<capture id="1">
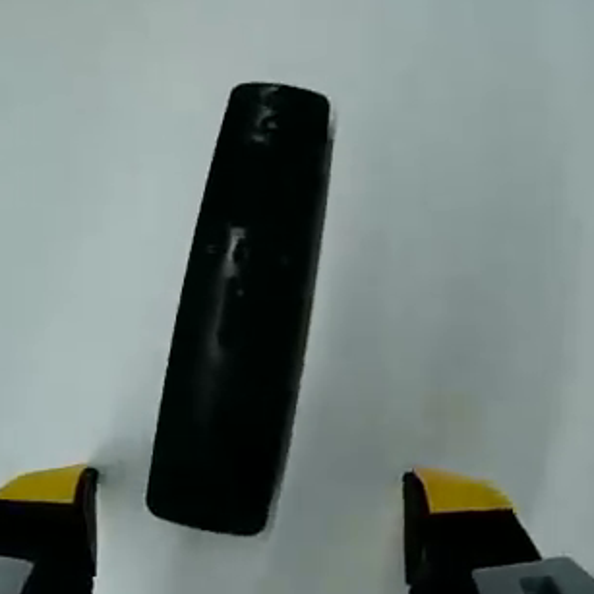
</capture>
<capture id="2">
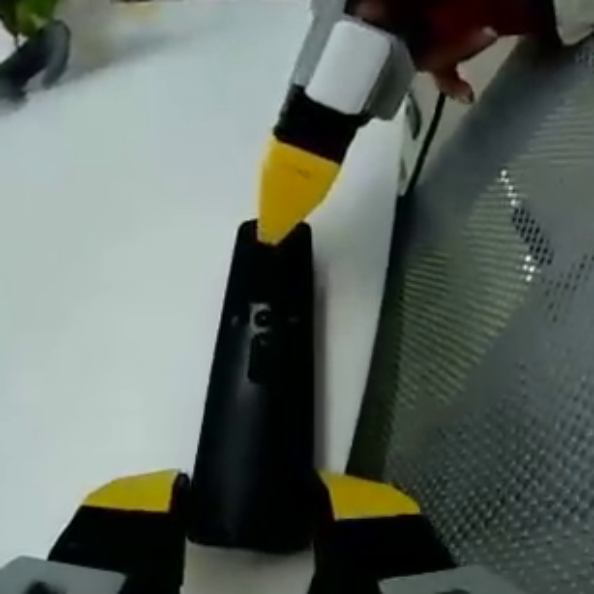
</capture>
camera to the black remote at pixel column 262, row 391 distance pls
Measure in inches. 4.8
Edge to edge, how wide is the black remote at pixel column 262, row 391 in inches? 1.3
